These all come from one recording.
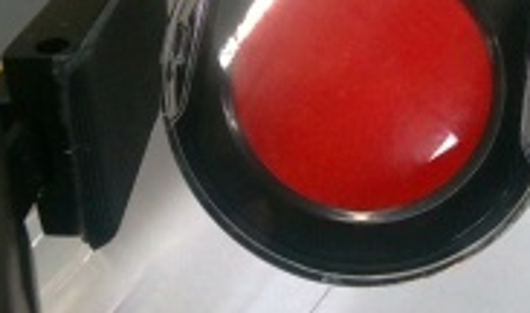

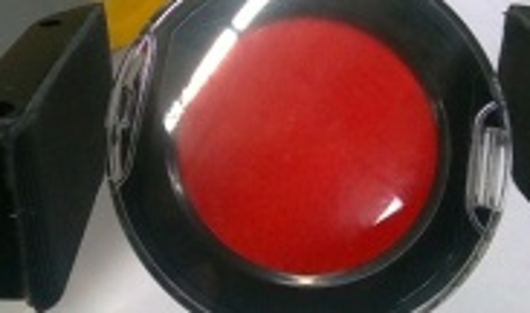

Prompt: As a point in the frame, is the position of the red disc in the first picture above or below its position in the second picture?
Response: above

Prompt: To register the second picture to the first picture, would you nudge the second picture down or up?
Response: up

